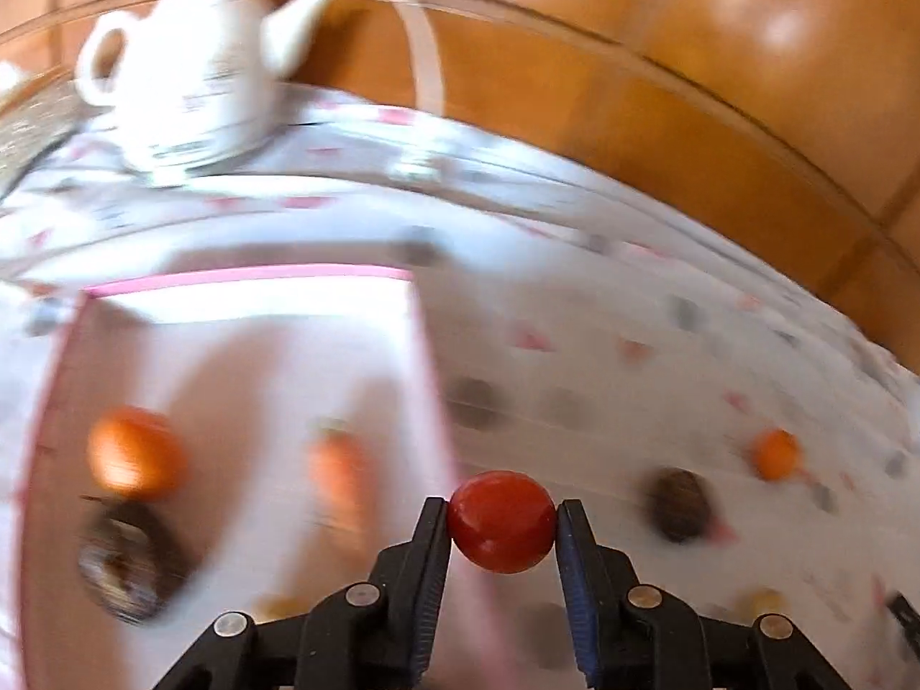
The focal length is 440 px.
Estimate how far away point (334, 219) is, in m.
0.244
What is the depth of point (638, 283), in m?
0.327
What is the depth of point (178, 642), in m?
0.113
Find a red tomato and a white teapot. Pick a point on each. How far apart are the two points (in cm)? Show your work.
Red tomato: pixel (502, 518), depth ≈ 10.6 cm
White teapot: pixel (194, 93), depth ≈ 20.2 cm
Gap across the image ≈ 32.9 cm
Depth gap = 20.2 - 10.6 = 9.6 cm
Straight-line distance = √(gap across the image² + depth gap²) = √(32.9² + 9.6²) = 34.3 cm
